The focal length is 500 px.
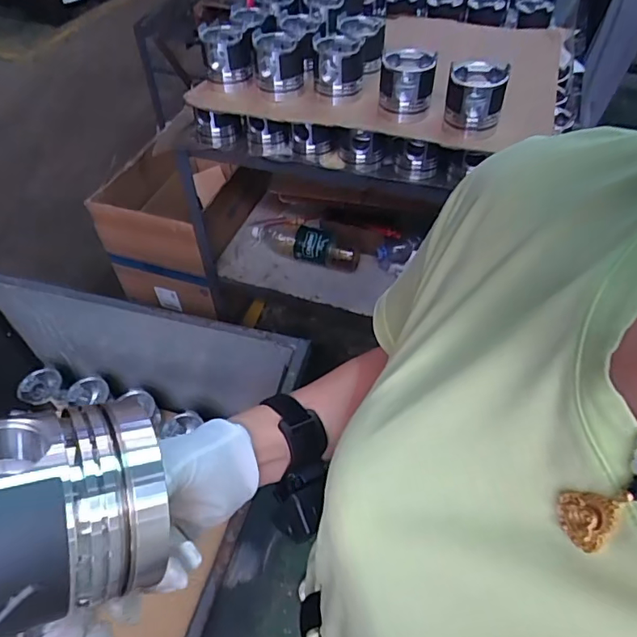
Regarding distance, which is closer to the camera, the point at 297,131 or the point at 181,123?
the point at 297,131

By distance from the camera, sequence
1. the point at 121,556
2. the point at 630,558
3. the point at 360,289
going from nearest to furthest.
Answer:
the point at 630,558 < the point at 121,556 < the point at 360,289

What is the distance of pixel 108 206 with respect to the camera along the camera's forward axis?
1.41 m

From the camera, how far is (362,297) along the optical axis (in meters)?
1.34

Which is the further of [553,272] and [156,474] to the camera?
[156,474]

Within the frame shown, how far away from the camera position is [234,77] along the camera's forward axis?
1.03 m

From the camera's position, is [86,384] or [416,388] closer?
[416,388]

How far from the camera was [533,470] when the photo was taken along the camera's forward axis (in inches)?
7.91

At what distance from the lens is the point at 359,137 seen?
1031mm

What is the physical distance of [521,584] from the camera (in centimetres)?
19.1

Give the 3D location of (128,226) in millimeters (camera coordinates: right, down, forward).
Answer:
(-537, -259, 1423)

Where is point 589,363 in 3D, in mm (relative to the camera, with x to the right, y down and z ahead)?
(99, 16, 185)

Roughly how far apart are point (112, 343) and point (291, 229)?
0.60m

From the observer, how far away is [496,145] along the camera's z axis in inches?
36.38

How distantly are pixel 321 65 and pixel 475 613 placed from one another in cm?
96.3

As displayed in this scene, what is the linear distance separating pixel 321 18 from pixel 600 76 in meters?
1.32

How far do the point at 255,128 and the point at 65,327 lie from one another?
0.61m

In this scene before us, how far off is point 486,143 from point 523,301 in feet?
2.57

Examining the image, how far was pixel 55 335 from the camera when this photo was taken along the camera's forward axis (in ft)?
3.83

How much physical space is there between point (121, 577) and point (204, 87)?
3.225 ft

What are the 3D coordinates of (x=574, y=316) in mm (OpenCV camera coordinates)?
(101, -1, 200)

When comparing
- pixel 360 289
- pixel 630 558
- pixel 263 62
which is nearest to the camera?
pixel 630 558

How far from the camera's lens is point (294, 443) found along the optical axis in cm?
38.4
